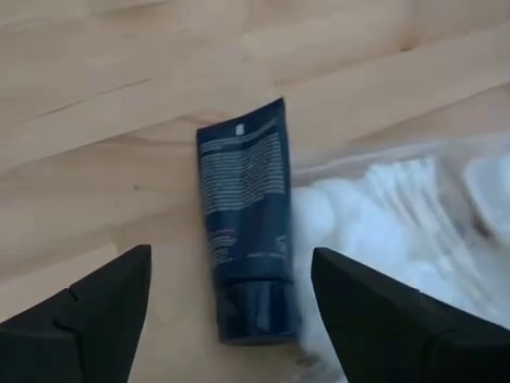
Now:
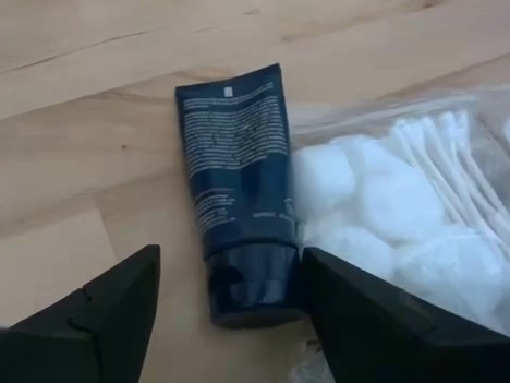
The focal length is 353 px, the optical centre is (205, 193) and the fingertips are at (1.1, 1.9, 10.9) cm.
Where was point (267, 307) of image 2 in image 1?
[267, 335]
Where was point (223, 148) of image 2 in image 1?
[232, 188]
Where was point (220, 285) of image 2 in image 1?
[228, 314]
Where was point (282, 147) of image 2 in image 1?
[281, 186]
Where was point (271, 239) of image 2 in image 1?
[272, 275]
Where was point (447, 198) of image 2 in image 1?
[414, 236]
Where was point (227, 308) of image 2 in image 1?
[233, 334]
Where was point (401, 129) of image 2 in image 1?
[374, 173]
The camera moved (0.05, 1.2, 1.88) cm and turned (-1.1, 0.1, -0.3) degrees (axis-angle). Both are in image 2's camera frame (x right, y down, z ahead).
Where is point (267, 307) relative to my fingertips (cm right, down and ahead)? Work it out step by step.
Same point in image 1: (267, 335)
Lens distortion: small
Corrected for the turn = (267, 335) rotated by (1.1, -0.1, 0.3) degrees = (265, 327)
Disparity in y = 327 - 307 = 20 px
Pixels from centre = 327 - 193 = 134 px
Depth = (focal length · move down - pixels from centre · move ahead) / disparity = (353 · 1.2 - 134 · 1.88) / 20 = (423.6 - 251.92) / 20 = 171.68 / 20 = 8.6 cm
Right of the camera = (x - centre x) · depth / focal length = (267 - 205) · 8.6 / 353 = 1.5 cm
Down from the camera = (y - centre y) · depth / focal length = (307 - 193) · 8.6 / 353 = 2.8 cm
From the fingertips = (right, down, depth) - fingertips = (1.5, 2.8, 8.6) - (1.1, 1.9, 10.9) = (0.4, 0.9, -2.3) cm
Between the fingers? yes
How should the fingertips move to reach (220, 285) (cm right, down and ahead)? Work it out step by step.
Same point in image 1: (228, 314)
Lens distortion: small
Corrected for the turn = (228, 314) rotated by (1.1, -0.1, 0.3) degrees = (227, 307)
Disparity in y = 307 - 285 = 22 px
Pixels from centre = 307 - 193 = 114 px
Depth = (focal length · move down - pixels from centre · move ahead) / disparity = (353 · 1.2 - 114 · 1.88) / 22 = (423.6 - 214.32) / 22 = 209.28 / 22 = 9.5 cm
Right of the camera = (x - centre x) · depth / focal length = (220 - 205) · 9.5 / 353 = 0.4 cm
Down from the camera = (y - centre y) · depth / focal length = (285 - 193) · 9.5 / 353 = 2.5 cm
From the fingertips = (right, down, depth) - fingertips = (0.4, 2.5, 9.5) - (1.1, 1.9, 10.9) = (-0.7, 0.6, -1.4) cm
Between the fingers? yes
